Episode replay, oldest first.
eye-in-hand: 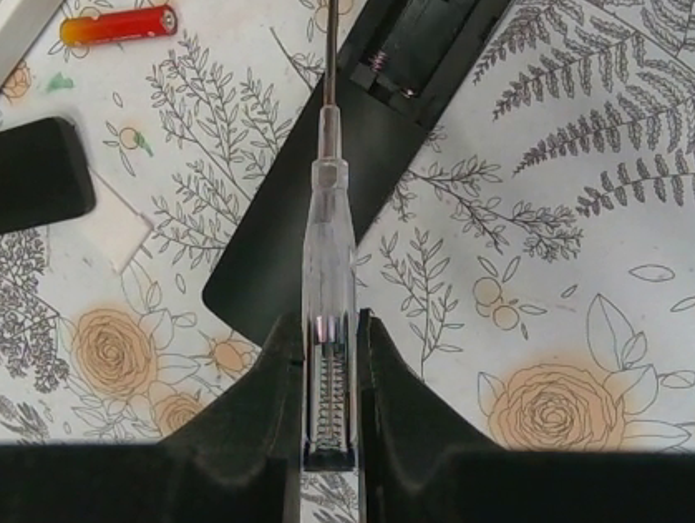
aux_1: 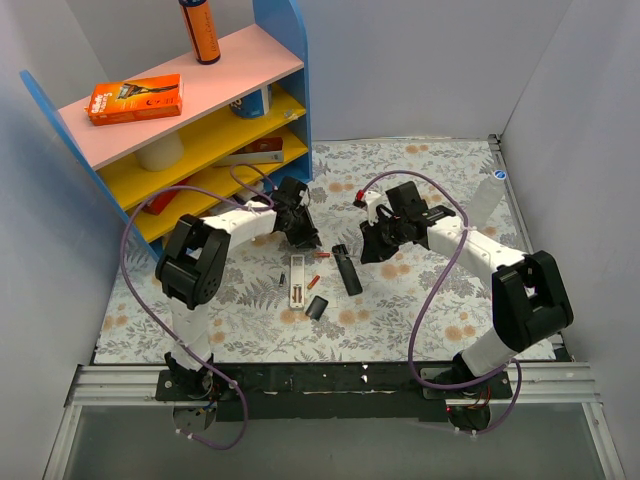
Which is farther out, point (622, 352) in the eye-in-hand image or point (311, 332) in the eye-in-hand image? point (622, 352) in the eye-in-hand image
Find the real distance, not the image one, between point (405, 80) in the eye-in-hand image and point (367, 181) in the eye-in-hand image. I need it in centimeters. 3.3
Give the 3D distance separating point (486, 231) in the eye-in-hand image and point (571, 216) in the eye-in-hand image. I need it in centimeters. 2.6
